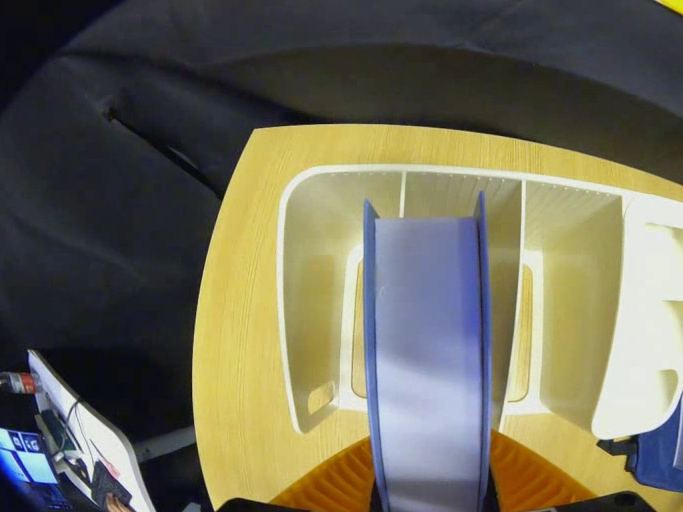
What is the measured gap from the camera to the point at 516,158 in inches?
14.22

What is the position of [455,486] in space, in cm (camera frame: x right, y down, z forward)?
(3.5, 9.4, 8.0)

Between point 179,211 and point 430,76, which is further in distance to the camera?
point 179,211

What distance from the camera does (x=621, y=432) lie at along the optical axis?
13.7 centimetres

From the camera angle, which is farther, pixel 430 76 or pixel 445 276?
pixel 430 76

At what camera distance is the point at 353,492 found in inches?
3.15

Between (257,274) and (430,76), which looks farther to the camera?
(257,274)

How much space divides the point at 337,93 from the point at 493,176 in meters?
0.283

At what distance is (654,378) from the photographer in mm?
137

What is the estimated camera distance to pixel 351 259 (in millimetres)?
357

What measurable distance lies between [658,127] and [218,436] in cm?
71.6

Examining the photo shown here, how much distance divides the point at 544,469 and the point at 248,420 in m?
0.355

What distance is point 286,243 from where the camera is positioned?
21.0cm

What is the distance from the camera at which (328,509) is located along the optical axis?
0.070m

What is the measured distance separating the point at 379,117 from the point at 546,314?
365mm

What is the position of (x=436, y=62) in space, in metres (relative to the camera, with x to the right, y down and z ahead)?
(0.078, -0.240, 0.271)

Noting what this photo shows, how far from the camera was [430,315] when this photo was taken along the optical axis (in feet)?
0.334

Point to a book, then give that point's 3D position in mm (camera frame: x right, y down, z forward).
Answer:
[429, 385], at (28, 49, 95)
